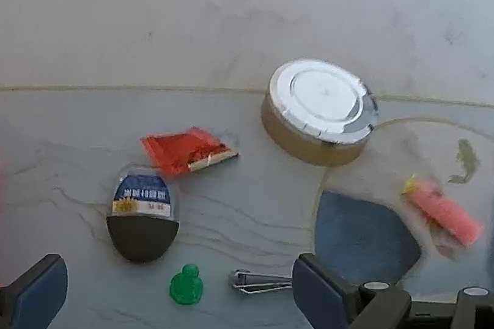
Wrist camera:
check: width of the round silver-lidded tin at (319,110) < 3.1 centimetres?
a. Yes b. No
b. No
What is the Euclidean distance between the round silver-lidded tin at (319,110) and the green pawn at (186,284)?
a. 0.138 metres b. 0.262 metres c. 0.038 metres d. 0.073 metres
a. 0.138 metres
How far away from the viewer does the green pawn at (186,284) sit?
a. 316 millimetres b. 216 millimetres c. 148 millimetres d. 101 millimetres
b. 216 millimetres
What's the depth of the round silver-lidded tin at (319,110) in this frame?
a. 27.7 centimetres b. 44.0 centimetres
a. 27.7 centimetres
